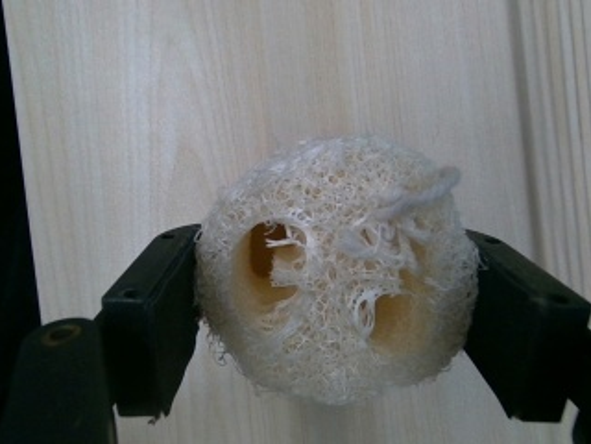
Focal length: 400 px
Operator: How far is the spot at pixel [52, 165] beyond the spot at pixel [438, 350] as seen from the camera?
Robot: 3.5 inches.
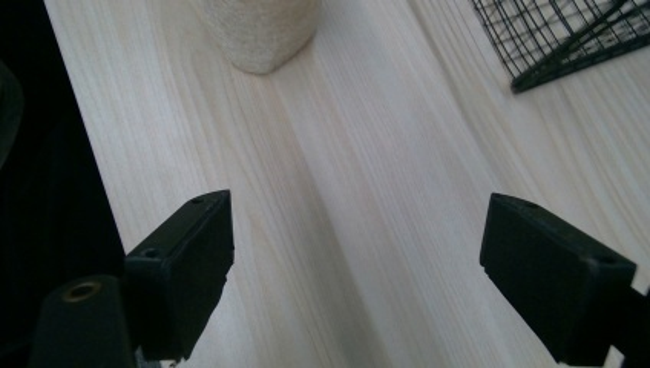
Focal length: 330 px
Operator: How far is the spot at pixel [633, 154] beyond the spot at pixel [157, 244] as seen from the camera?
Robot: 5.3 inches.
